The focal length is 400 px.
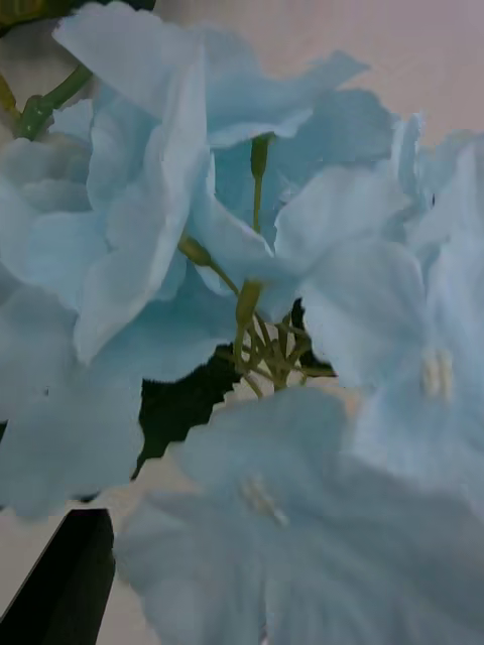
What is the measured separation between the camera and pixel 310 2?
5.84 inches
